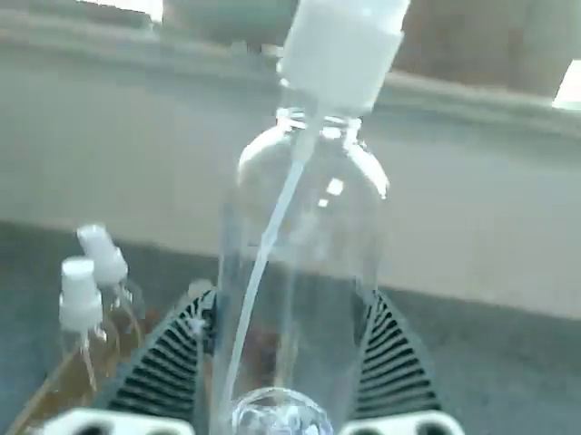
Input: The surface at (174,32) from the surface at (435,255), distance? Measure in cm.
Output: 38.5 cm.
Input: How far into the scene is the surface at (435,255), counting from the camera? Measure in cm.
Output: 51.1 cm.
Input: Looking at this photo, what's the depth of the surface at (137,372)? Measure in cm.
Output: 10.8 cm.
